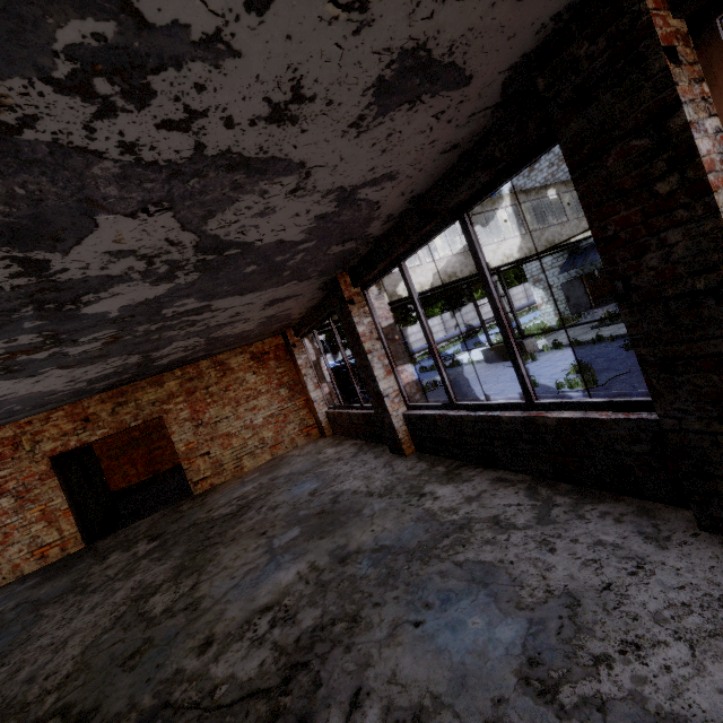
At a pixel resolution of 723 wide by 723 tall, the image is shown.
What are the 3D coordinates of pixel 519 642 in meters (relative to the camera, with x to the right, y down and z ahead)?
(0.91, 1.63, 2.09)

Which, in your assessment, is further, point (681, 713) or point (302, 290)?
point (302, 290)

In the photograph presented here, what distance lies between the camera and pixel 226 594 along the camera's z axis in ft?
12.6

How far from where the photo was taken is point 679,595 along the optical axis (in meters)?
2.00

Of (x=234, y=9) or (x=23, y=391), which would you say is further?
(x=23, y=391)

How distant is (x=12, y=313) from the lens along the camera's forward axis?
2.94 meters

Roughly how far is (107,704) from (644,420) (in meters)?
4.70

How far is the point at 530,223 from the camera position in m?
24.0

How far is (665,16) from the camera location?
1.81 metres

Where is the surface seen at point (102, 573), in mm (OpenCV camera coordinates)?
(-4320, 3529, 6023)

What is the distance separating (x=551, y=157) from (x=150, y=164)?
25.6 meters

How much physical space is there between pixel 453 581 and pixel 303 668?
122 cm

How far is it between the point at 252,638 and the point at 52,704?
6.29 ft

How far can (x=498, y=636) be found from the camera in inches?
85.7

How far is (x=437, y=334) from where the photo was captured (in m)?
43.1

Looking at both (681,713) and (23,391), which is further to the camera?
(23,391)

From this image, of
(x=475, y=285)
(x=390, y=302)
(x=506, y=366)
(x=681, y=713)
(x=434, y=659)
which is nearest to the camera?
(x=681, y=713)

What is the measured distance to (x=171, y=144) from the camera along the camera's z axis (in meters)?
1.80

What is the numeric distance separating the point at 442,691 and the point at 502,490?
2.14m

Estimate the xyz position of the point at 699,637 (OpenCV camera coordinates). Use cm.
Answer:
(165, 135, 177)

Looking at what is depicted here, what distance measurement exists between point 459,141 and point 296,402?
854cm

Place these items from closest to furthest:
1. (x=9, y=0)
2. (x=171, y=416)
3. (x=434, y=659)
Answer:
(x=9, y=0) → (x=434, y=659) → (x=171, y=416)

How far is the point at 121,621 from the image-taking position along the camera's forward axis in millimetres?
4133
